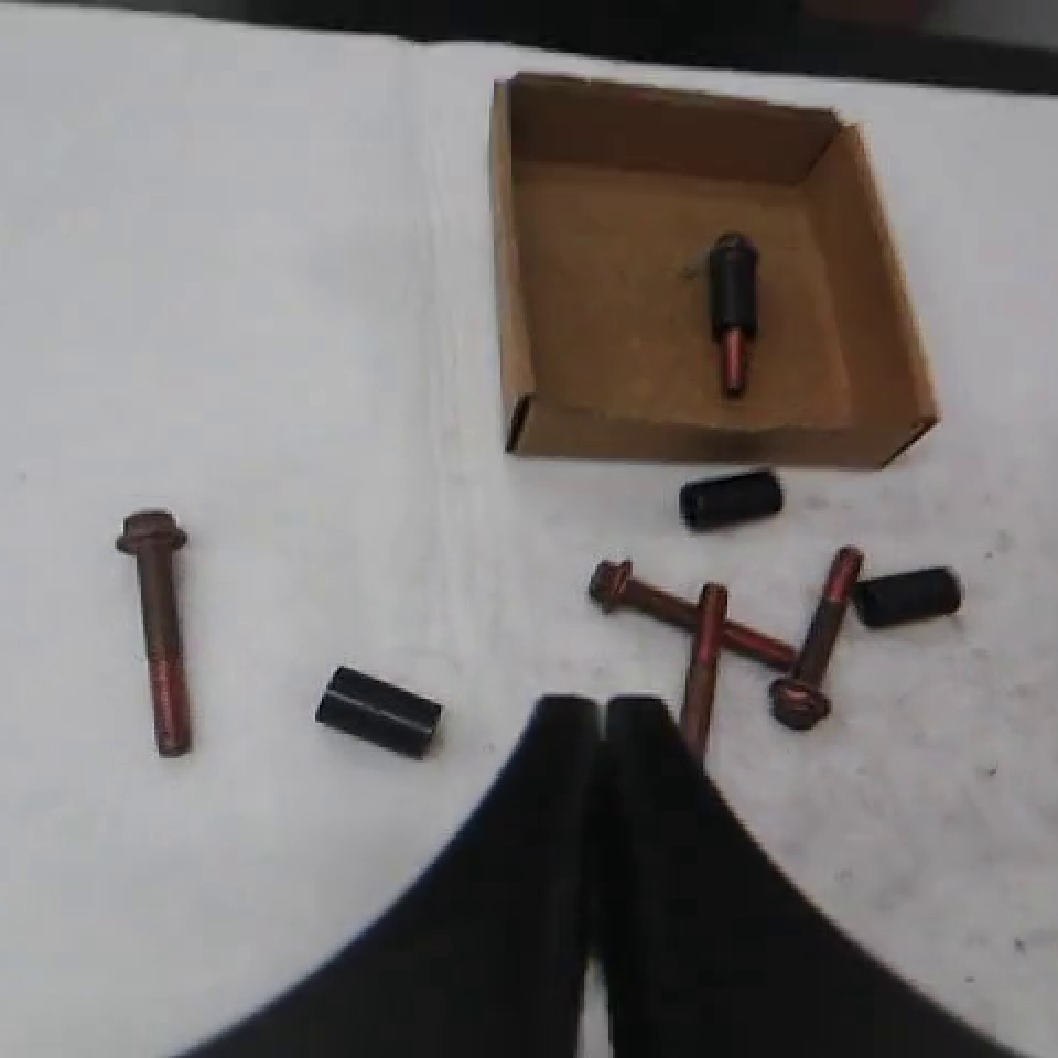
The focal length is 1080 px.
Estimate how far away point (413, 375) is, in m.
0.396
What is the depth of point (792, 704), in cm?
35.0
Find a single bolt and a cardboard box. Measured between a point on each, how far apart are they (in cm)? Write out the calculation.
Single bolt: at (157, 629), depth ≈ 32.5 cm
Cardboard box: at (549, 265), depth ≈ 43.2 cm
Gap in the image plane ≈ 17.2 cm
Depth gap = 43.2 - 32.5 = 10.7 cm
Straight-line distance = √(gap in the image plane² + depth gap²) = √(17.2² + 10.7²) = 20.3 cm
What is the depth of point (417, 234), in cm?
42.8
